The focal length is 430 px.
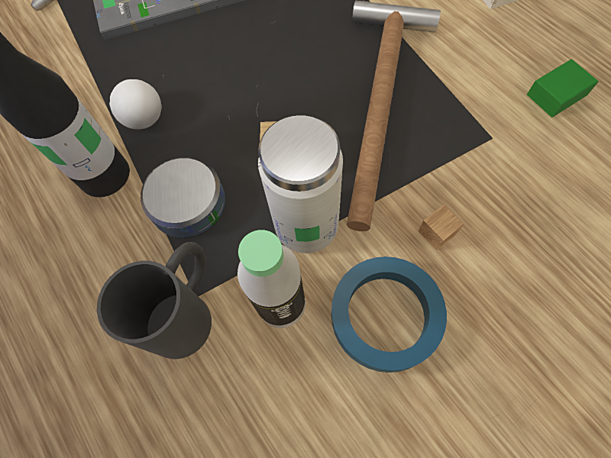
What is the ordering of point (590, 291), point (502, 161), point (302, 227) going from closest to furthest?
point (302, 227) → point (590, 291) → point (502, 161)

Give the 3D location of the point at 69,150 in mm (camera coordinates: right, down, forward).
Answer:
(-227, -75, 417)

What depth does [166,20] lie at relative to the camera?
23.62 inches

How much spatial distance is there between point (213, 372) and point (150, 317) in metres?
0.085

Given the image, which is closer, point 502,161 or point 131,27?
point 502,161

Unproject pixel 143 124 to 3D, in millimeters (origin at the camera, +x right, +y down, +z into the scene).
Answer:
(-189, -121, 505)

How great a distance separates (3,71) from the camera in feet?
1.111

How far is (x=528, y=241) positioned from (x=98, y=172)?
460 millimetres

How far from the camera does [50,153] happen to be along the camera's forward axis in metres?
0.416

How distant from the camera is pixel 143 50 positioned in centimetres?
58.3

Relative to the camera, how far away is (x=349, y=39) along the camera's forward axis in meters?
0.576

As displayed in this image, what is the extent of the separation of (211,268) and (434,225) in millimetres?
234

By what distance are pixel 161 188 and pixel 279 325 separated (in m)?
0.190

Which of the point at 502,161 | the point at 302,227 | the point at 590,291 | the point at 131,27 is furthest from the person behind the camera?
the point at 131,27

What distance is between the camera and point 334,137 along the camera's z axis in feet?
1.103

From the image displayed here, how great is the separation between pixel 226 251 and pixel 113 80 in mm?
291

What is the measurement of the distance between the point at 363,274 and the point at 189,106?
1.003 feet

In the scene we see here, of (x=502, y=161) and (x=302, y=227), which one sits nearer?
(x=302, y=227)

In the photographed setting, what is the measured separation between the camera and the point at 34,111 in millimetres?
367

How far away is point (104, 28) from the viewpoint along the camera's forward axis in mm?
584

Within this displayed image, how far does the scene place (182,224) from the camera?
44.3 cm

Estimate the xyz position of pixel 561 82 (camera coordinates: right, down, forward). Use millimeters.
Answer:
(297, -170, 503)
